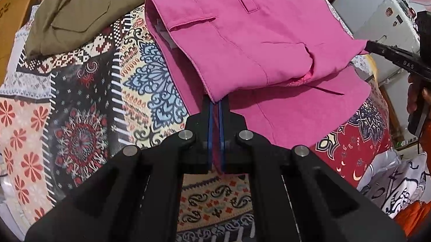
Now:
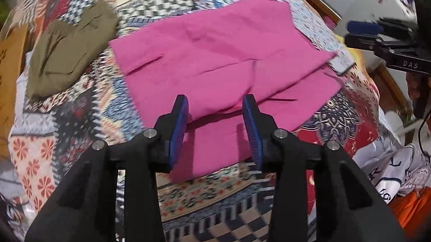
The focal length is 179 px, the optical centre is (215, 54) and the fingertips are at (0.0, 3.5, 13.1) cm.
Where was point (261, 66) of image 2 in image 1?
[312, 52]
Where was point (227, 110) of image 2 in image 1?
[291, 82]
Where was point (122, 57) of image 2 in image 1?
[168, 9]
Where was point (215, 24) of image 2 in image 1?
[267, 2]
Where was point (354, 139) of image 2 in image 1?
[380, 142]
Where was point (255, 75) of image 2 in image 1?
[313, 56]
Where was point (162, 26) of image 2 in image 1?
out of view
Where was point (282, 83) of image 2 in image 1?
[329, 69]
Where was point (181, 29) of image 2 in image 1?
out of view
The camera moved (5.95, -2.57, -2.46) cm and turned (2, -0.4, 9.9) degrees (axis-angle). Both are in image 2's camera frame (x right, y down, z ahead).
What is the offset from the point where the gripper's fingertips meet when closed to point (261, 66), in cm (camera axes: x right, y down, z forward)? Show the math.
Same point in image 1: (312, 52)
Lens distortion: too large to triangulate
Estimated depth ≈ 20.6 cm
Right of the camera = (x - centre x) × depth / focal length = (261 - 215) × 20.6 / 179 = 5.3 cm
Down from the camera = (y - centre y) × depth / focal length = (66 - 54) × 20.6 / 179 = 1.4 cm
From the fingertips = (right, down, depth) - fingertips = (5.3, 1.4, 20.6) - (0.0, 3.5, 13.1) = (5.3, -2.1, 7.5) cm
Would closing now pinch that exact spot? no
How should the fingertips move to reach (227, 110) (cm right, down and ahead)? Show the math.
Same point in image 1: (291, 82)
Lens distortion: too large to triangulate
Estimated depth ≈ 15.8 cm
Right of the camera ≈ 1.1 cm
Down from the camera ≈ 5.1 cm
From the fingertips = (right, down, depth) - fingertips = (1.1, 5.1, 15.8) - (0.0, 3.5, 13.1) = (1.1, 1.6, 2.7) cm
Would closing now pinch that exact spot? no
